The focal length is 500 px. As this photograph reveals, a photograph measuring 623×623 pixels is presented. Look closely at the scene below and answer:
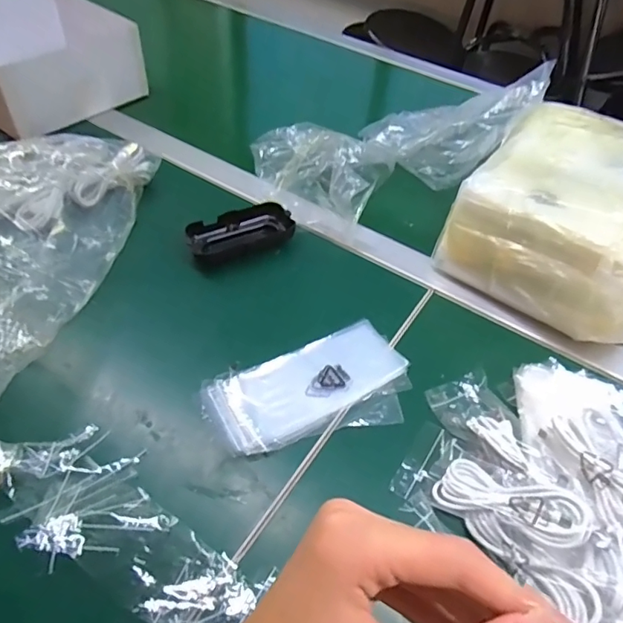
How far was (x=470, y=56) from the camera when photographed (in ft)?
5.016

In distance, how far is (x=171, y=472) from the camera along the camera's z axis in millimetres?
374

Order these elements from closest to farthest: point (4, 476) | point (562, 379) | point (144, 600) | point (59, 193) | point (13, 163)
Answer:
point (144, 600) < point (4, 476) < point (562, 379) < point (13, 163) < point (59, 193)

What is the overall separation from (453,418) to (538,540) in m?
0.111

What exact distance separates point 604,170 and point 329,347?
294mm

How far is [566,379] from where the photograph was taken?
41.9cm

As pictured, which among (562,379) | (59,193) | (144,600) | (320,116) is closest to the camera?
(144,600)

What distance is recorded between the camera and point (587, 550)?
1.068ft

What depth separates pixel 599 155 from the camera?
1.524 feet

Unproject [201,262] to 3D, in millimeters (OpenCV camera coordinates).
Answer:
(-111, -49, 507)

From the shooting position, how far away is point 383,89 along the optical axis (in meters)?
2.123

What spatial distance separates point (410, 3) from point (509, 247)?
2.100 metres

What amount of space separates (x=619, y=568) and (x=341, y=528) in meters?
0.231

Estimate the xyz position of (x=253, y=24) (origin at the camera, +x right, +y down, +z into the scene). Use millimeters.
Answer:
(-244, -1203, 2108)

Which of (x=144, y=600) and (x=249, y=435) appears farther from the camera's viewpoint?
(x=249, y=435)

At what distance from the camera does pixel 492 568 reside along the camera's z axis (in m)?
0.175

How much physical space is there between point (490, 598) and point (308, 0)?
2408mm

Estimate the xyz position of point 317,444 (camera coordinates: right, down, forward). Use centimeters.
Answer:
(0.4, 10.4, 39.6)

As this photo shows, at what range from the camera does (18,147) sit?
489 millimetres

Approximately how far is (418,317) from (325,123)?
198.7 centimetres

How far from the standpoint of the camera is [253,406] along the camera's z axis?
0.412 metres

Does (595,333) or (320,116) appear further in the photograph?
(320,116)
